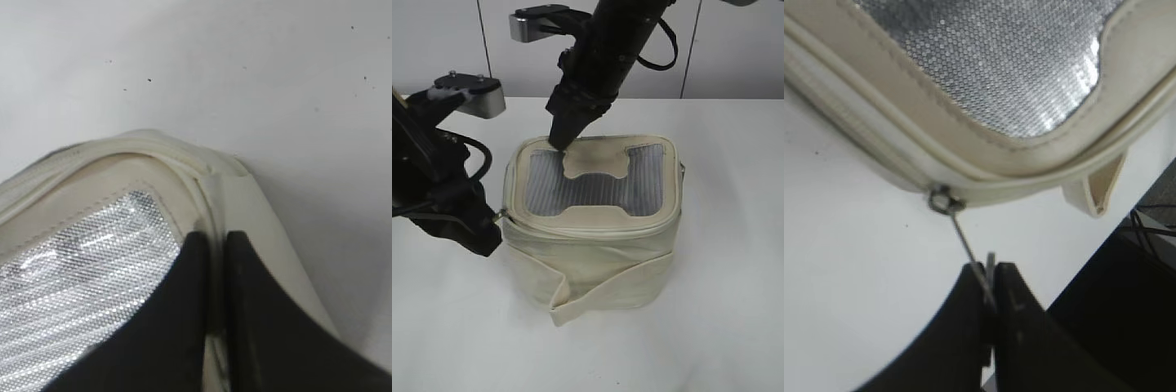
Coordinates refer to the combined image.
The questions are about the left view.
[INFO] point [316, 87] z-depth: 220 millimetres
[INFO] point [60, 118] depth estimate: 273 millimetres
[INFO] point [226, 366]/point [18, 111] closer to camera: point [226, 366]
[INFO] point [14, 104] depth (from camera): 284 millimetres
